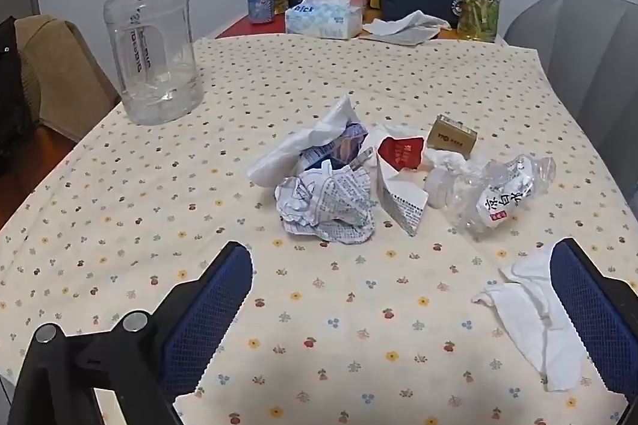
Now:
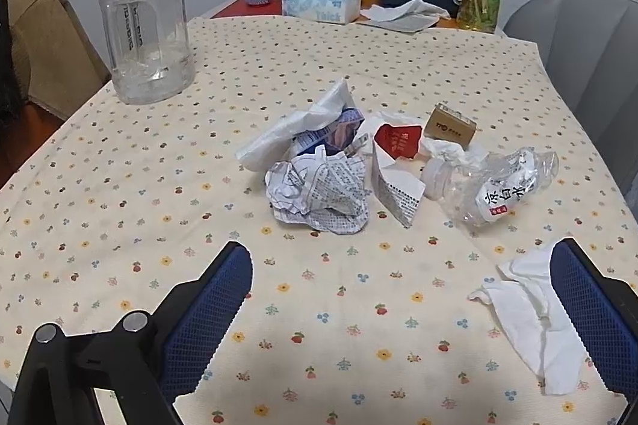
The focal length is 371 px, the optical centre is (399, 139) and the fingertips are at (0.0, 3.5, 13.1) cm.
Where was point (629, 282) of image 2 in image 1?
[630, 281]
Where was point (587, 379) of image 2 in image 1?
[589, 375]
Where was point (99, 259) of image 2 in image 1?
[117, 274]
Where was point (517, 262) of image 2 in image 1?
[519, 265]
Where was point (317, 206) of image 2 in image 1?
[325, 218]
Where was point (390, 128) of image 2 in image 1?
[393, 141]
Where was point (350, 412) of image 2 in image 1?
[360, 411]
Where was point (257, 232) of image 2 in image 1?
[269, 244]
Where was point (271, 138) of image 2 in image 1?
[279, 154]
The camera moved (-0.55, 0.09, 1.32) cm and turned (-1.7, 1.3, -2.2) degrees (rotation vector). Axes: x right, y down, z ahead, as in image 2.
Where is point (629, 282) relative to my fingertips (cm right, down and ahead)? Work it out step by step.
Same point in image 1: (630, 281)
Lens distortion: too large to triangulate
Depth: about 24.8 cm
Right of the camera: about 19.2 cm
Down from the camera: about 11.9 cm
Offset = (right, down, depth) - fingertips = (19.2, 11.9, 24.8) - (0.0, 3.5, 13.1) = (19.2, 8.4, 11.7) cm
Would the fingertips close on that exact spot? no
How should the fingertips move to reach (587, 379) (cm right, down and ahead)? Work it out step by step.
Same point in image 1: (589, 375)
Lens distortion: too large to triangulate
Depth: about 18.0 cm
Right of the camera: about 12.2 cm
Down from the camera: about 15.5 cm
Offset = (right, down, depth) - fingertips = (12.2, 15.5, 18.0) - (0.0, 3.5, 13.1) = (12.2, 12.0, 4.9) cm
Would the fingertips close on that exact spot? no
